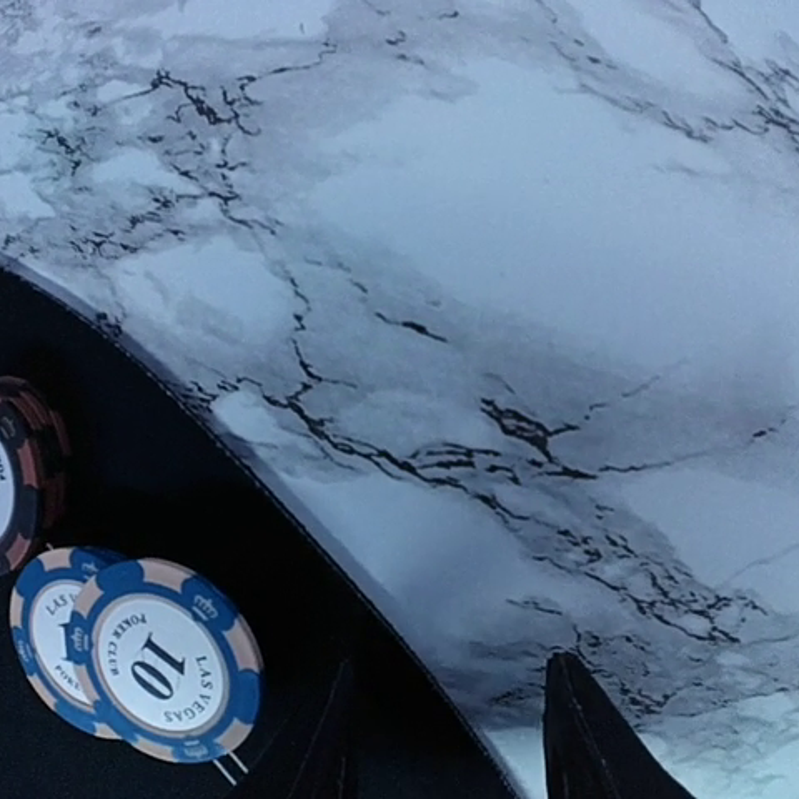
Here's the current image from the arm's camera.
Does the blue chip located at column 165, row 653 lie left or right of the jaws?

left

